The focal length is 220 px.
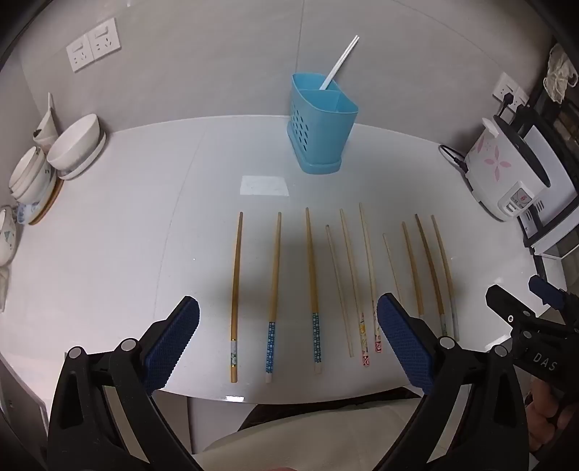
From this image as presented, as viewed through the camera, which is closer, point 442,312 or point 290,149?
point 442,312

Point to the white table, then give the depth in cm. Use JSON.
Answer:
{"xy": [126, 224], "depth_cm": 30.3}

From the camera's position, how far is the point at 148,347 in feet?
0.20

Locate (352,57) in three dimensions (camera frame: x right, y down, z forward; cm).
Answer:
(13.0, -36.1, 31.9)

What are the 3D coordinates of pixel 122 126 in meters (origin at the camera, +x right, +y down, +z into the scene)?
(-0.437, -0.300, 0.416)

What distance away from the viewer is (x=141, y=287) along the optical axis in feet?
0.85

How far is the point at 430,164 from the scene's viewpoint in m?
0.44

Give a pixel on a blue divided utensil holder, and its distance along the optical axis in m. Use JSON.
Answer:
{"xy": [320, 130], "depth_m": 0.301}

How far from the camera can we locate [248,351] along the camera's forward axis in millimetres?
242

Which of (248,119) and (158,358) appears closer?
(158,358)

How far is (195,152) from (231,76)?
179 millimetres

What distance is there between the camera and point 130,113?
38.8 cm

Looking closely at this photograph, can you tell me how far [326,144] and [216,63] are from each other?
28.8 centimetres

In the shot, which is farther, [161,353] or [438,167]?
[438,167]

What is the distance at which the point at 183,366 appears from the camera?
0.22 m

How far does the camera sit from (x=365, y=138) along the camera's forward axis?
451 millimetres

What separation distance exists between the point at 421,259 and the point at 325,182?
0.21 m

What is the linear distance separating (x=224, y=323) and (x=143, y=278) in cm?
13.6

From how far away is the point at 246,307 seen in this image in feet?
0.88
